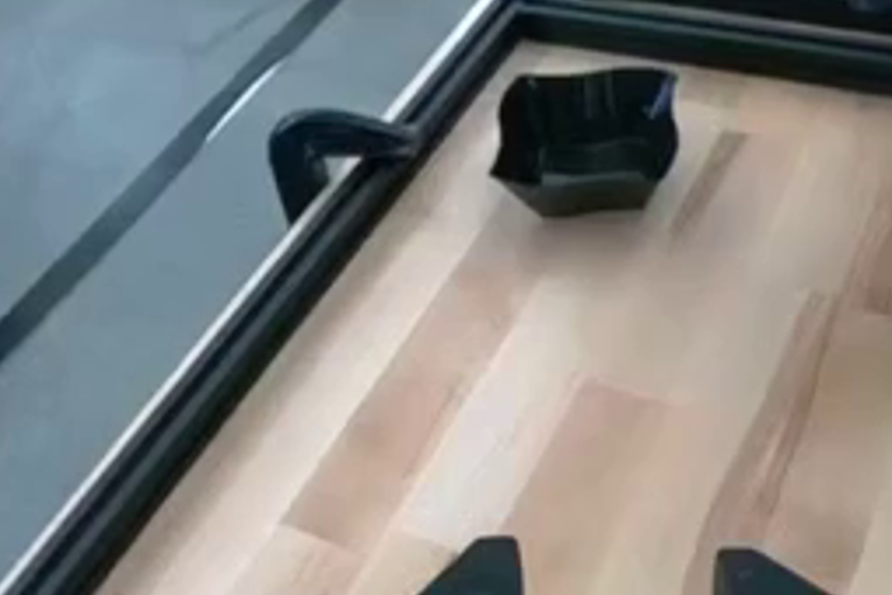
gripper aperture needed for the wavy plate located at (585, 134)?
about 86 millimeters
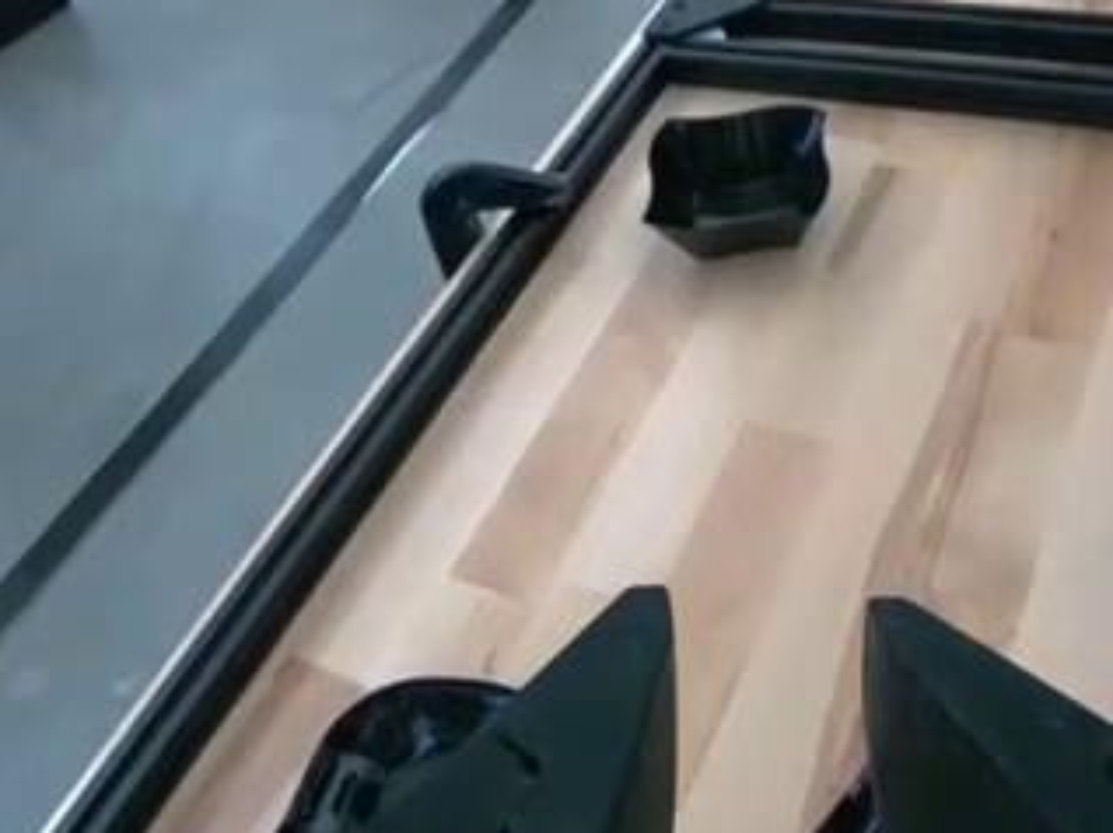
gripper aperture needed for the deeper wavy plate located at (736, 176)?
about 86 millimeters
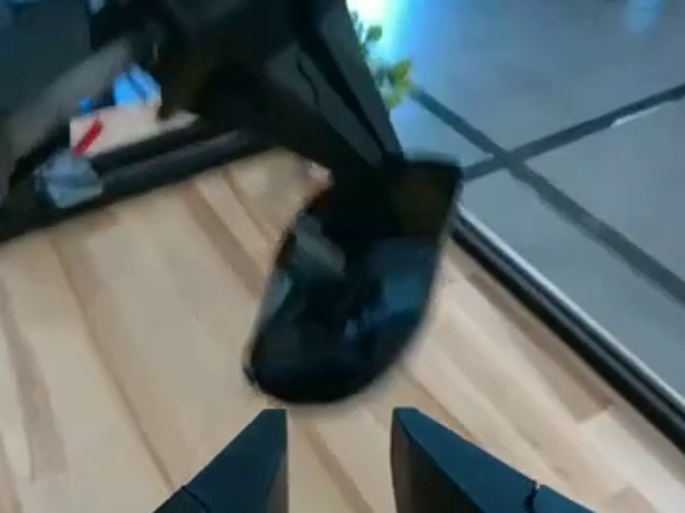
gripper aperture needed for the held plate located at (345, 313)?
about 58 millimeters
